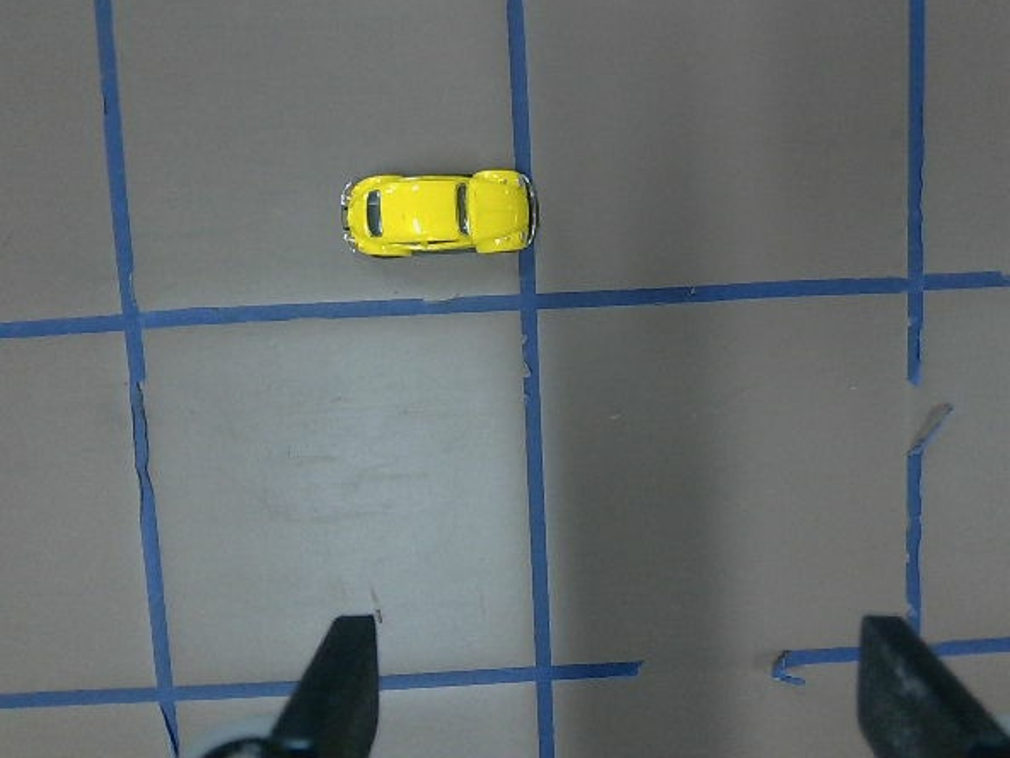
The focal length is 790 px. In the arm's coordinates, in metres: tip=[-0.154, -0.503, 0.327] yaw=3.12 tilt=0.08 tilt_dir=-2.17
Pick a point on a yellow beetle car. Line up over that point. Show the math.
Yellow beetle car: pixel (396, 215)
Spot straight below the gripper: (553, 417)
Gap right in the picture ≈ -0.087 m
Gap up in the picture ≈ 0.121 m
Picture right, in the arm's axes = (cos(yaw), sin(yaw)) = (cos(3.12), sin(3.12)) = (-1.000, 0.022)
Picture up, in the arm's axes = (-sin(yaw), cos(yaw)) = (-0.022, -1.000)
Move = gap right × picture right + gap up × picture up = -0.087 × (-1.000, 0.022) + 0.121 × (-0.022, -1.000) = (0.084, -0.123) m
Goal = tip + move = (-0.154, -0.503) + (0.084, -0.123) = (-0.070, -0.626) m
Distance to move = √(0.084² + (-0.123)²) = 0.149 m
Lined up before the move (within 0.02 m)? 0.149 ≥ 0.02, so no
